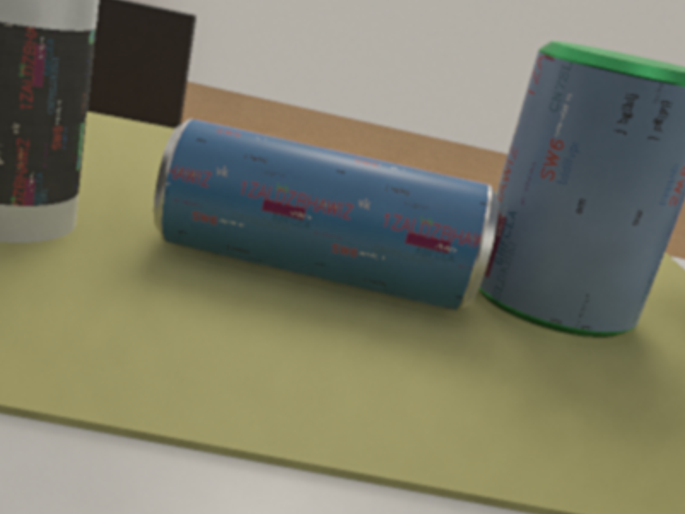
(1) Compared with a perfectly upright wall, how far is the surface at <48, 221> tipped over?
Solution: Approximately 0 deg
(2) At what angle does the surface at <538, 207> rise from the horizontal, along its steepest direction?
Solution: Approximately 90 deg
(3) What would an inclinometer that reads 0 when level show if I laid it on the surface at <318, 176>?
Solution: Approximately 42 deg
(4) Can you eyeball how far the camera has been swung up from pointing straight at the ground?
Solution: Approximately 72 deg
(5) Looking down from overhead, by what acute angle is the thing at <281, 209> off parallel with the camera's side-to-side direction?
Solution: Approximately 6 deg
